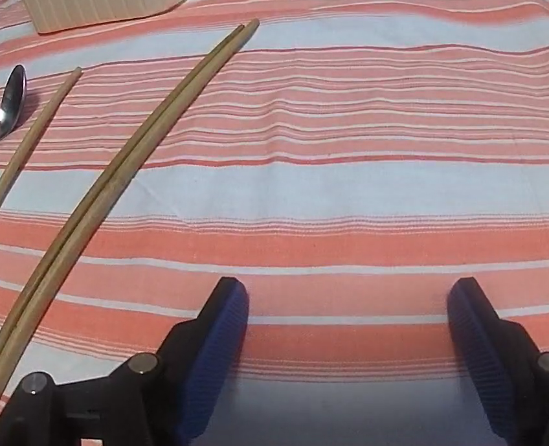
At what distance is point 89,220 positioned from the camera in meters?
0.154

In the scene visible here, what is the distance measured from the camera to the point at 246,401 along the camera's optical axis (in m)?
0.111

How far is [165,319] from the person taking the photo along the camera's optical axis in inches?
5.08

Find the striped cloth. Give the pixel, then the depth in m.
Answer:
(417, 133), 0.155 m

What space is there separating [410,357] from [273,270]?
0.053 meters

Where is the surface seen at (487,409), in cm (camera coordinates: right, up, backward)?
(4.9, -4.7, -7.9)

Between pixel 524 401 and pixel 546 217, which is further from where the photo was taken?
pixel 546 217

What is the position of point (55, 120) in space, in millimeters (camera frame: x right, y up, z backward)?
(-130, 54, -201)

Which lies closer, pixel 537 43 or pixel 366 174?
pixel 366 174

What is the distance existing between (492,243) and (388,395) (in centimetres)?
6.4

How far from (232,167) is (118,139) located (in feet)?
0.219

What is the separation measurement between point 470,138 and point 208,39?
161 millimetres

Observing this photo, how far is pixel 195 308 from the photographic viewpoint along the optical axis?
0.130 meters

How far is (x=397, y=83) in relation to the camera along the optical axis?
174mm

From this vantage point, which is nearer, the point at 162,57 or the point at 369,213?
the point at 369,213

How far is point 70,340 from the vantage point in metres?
0.129

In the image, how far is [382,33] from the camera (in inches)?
7.77

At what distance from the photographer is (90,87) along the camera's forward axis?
0.211m
